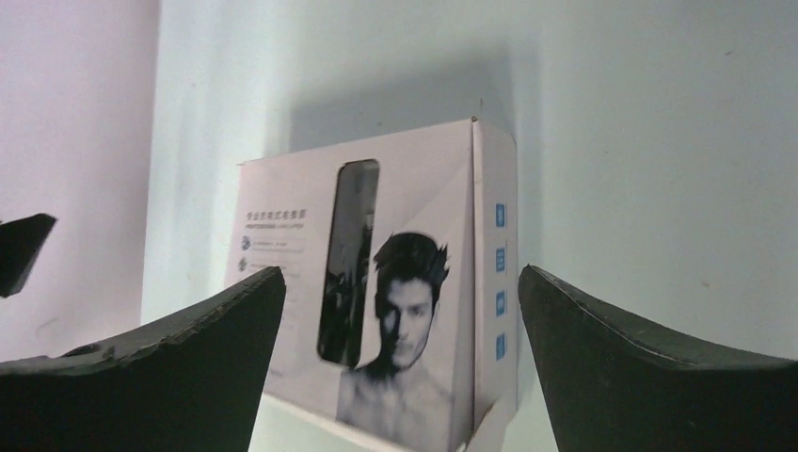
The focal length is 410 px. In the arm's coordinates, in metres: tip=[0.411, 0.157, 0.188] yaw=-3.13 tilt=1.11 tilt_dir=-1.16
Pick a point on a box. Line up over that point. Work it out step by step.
Box: at (377, 216)
Spot straight below the gripper: (551, 268)
Offset right in the picture ≈ -0.100 m
Offset up in the picture ≈ 0.037 m
Picture right, in the arm's axes = (cos(yaw), sin(yaw)) = (cos(-3.13), sin(-3.13)) = (-1.000, -0.012)
Picture up, in the arm's axes = (-sin(yaw), cos(yaw)) = (0.012, -1.000)
Move = offset right · picture right + offset up · picture up = -0.100 · (-1.000, -0.012) + 0.037 · (0.012, -1.000) = (0.100, -0.036) m
Goal = tip + move = (0.411, 0.157) + (0.100, -0.036) = (0.511, 0.121) m
Length of the move = √(0.100² + (-0.036)²) = 0.106 m
Lined up before the move (within 0.02 m)? 0.106 ≥ 0.02, so no
